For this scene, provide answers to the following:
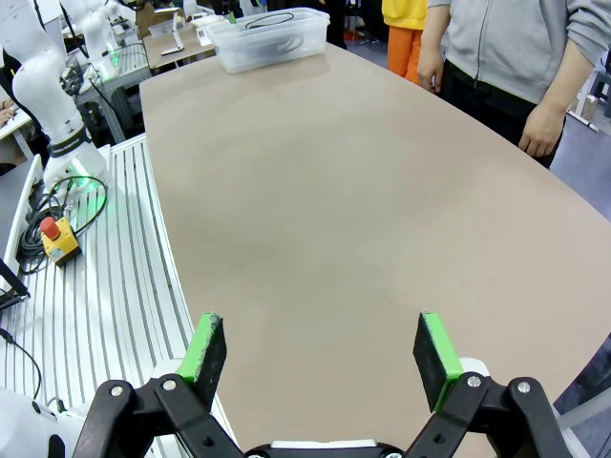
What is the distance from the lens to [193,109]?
72.7 centimetres

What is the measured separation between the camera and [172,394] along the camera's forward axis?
8.5 centimetres

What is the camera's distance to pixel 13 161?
1.470 meters

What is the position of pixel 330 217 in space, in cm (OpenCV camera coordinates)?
(3.1, -2.6, 45.2)

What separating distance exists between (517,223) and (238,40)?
75.8 centimetres

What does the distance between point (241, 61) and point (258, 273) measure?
26.39 inches

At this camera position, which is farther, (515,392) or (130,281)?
(130,281)

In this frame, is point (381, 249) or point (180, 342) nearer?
point (381, 249)

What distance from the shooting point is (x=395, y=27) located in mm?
1644

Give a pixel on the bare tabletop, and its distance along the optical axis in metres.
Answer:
(335, 191), 0.487 metres

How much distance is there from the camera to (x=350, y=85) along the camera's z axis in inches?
28.80

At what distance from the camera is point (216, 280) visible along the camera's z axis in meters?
0.398

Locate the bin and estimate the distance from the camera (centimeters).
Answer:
[269,40], 80.2 centimeters

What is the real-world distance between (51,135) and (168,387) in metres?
0.933

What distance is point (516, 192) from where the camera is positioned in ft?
1.500

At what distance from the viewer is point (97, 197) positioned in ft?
2.589

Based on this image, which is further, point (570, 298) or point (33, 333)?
point (33, 333)

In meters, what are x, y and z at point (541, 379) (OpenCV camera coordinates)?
(0.241, 0.146, 0.275)

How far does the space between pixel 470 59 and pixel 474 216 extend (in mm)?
543
